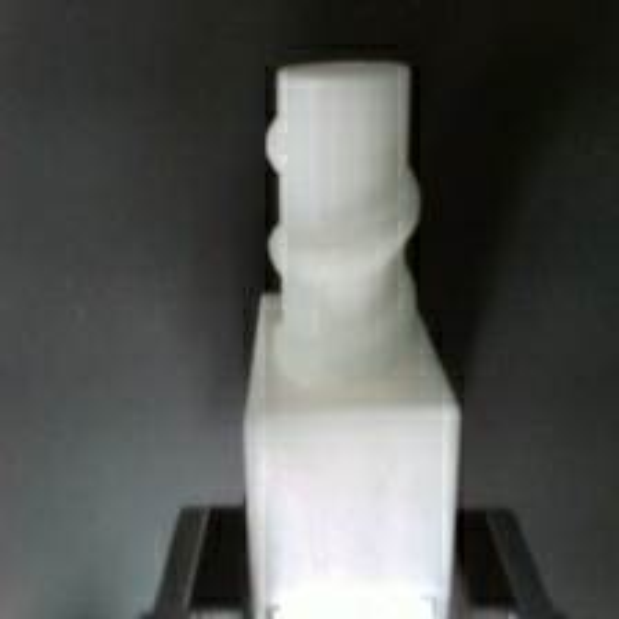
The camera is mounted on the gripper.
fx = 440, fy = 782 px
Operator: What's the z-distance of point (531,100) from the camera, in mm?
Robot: 86 millimeters
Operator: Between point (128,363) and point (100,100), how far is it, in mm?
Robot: 30 millimeters
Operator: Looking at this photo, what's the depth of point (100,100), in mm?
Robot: 82 millimeters
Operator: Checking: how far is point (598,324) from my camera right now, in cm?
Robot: 9.6 centimeters
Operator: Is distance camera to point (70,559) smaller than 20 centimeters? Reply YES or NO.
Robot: YES
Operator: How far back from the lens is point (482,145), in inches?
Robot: 3.4 inches
